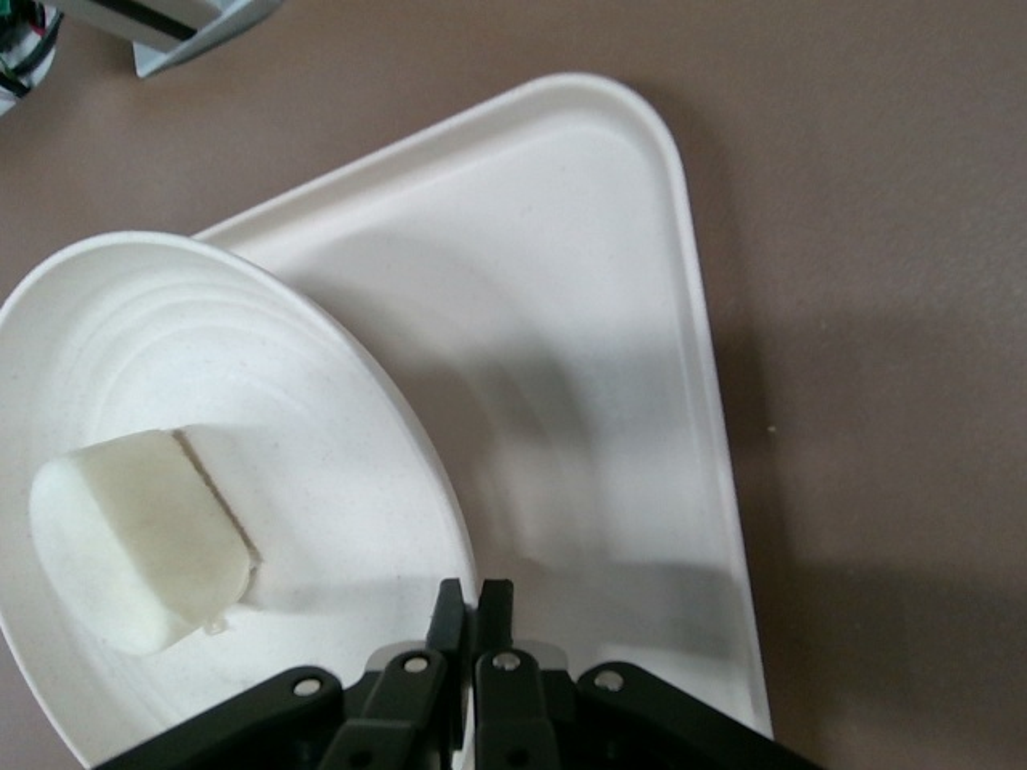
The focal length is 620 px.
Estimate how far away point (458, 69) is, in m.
0.184
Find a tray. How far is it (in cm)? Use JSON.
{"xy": [612, 321], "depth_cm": 16.2}
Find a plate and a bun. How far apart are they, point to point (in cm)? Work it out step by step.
Plate: at (191, 321), depth ≈ 18.4 cm
Bun: at (145, 538), depth ≈ 17.6 cm
Difference in the image plane ≈ 6.3 cm
Depth difference = 18.4 - 17.6 = 0.8 cm
Total distance = sqrt(difference in the image plane^2 + depth difference^2) = sqrt(6.3^2 + 0.8^2) = 6.4 cm
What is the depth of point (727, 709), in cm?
15.1
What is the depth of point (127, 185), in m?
0.274
